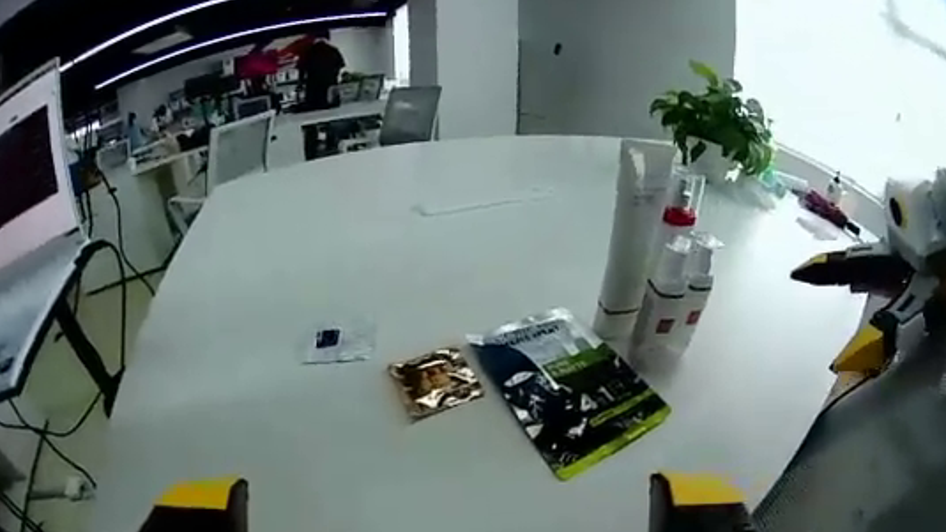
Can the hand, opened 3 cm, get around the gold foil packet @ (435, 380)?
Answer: no
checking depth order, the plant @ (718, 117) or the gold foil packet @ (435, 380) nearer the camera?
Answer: the gold foil packet
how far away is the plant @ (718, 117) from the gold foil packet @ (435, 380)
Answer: 1014 mm
